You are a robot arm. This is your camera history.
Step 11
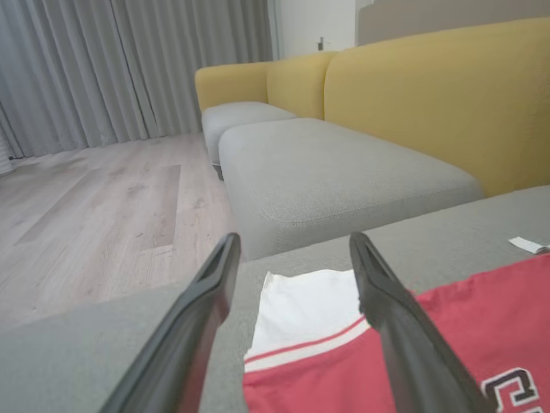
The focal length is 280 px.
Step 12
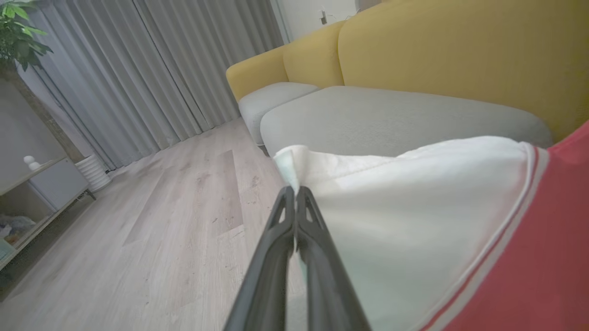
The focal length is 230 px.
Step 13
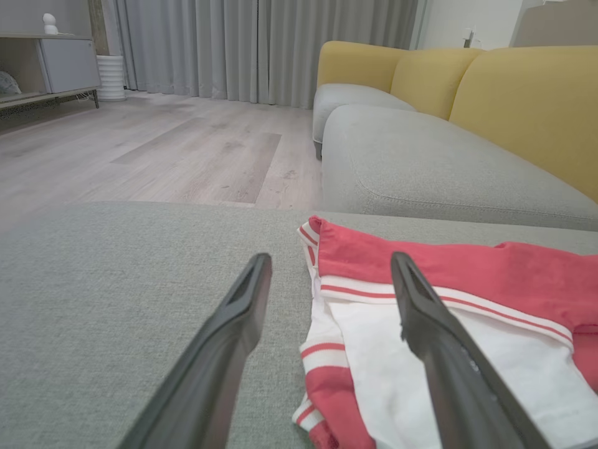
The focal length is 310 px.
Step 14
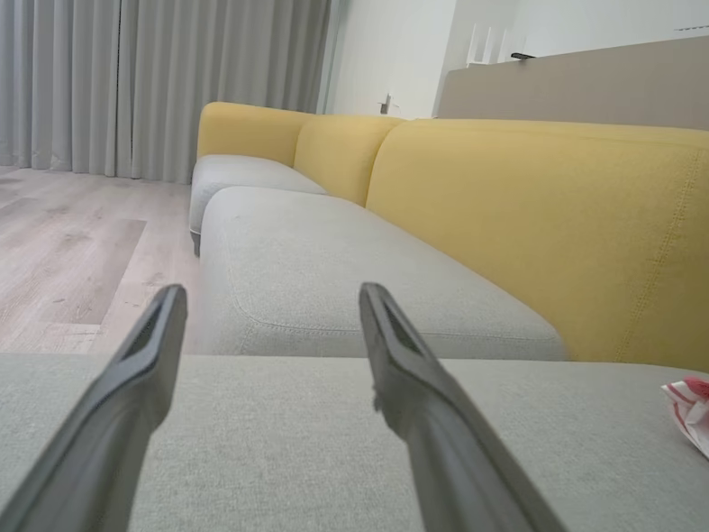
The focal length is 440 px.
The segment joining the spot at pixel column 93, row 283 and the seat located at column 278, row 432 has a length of one hundred thirty centimetres.
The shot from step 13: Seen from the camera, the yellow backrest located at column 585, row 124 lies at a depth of sixty-eight centimetres.
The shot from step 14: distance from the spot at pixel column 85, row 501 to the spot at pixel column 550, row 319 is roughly eighty-nine centimetres
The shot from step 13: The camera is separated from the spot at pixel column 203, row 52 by three hundred twenty-four centimetres.
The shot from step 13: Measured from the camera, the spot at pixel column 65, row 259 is twenty-six centimetres away.
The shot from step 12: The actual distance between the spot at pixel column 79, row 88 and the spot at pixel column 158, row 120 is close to ninety-two centimetres.
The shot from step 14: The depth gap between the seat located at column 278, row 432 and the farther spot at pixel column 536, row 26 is one hundred forty-nine centimetres.
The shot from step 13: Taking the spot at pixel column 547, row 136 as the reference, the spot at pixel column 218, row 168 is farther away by seventy-three centimetres.
